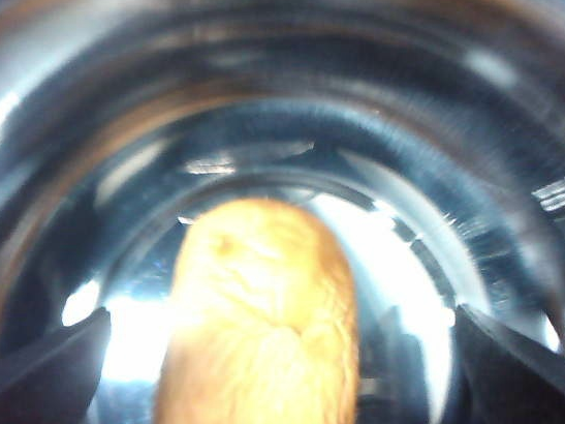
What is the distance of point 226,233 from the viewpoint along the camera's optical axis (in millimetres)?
119

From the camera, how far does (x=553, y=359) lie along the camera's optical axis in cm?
8.4

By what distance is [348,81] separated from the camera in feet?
0.461

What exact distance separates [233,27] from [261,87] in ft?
0.085

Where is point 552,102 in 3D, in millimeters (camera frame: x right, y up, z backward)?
(64, 26, -111)

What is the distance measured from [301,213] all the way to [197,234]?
0.092 ft

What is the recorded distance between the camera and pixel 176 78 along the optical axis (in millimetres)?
136

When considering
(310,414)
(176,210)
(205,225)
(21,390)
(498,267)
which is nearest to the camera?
(21,390)

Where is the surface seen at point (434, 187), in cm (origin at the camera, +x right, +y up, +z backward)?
(4.9, 0.8, -15.2)

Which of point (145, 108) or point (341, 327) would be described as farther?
point (145, 108)

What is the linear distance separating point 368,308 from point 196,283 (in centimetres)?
8.4

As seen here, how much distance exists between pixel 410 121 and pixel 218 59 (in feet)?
0.197

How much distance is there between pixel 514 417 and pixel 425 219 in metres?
0.082

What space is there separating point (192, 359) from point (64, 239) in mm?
74

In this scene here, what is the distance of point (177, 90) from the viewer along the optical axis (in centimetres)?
14.0

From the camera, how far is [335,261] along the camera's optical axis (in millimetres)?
120

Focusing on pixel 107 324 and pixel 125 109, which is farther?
pixel 125 109

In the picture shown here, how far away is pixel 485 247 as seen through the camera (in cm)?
14.6

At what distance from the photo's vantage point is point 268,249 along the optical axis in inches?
4.52

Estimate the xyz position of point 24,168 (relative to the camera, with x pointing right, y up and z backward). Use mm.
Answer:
(-71, 12, -129)

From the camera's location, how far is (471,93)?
124 mm

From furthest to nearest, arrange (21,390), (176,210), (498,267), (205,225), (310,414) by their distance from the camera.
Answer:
(176,210) → (498,267) → (205,225) → (310,414) → (21,390)

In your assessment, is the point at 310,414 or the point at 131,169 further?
the point at 131,169
